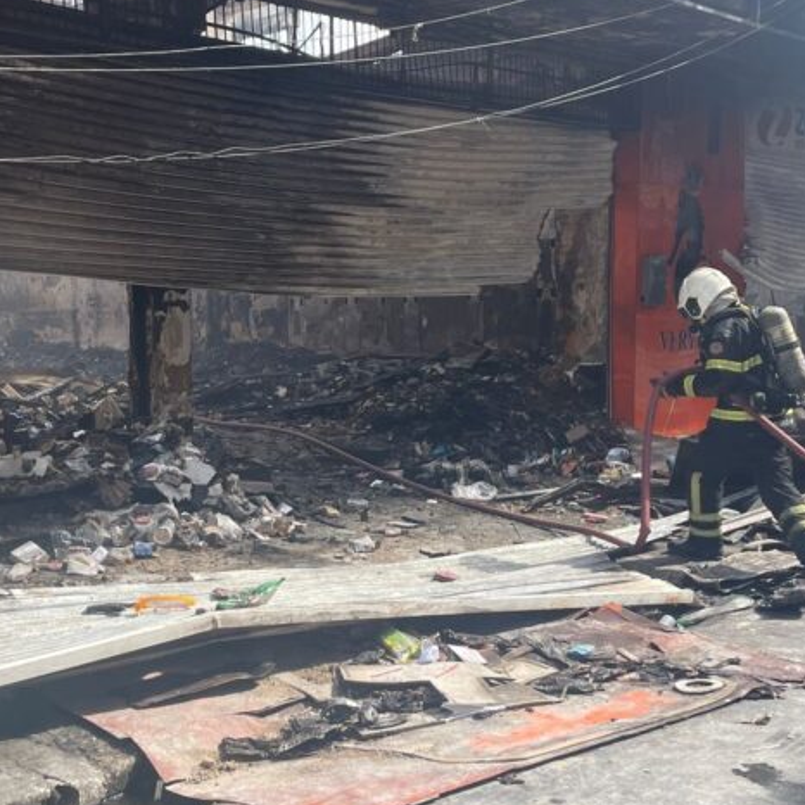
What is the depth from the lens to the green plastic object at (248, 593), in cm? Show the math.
Edge pixels: (210, 599), (283, 584)
Actual size parallel to the image plane ≈ 38.4 cm
Apparent size = √((283 - 210)² + (599 - 584)²) = 75 px
Focal length ≈ 1100 px
Depth = focal length × actual size / apparent size = 1100 × 38.4 / 75 = 563.2 cm
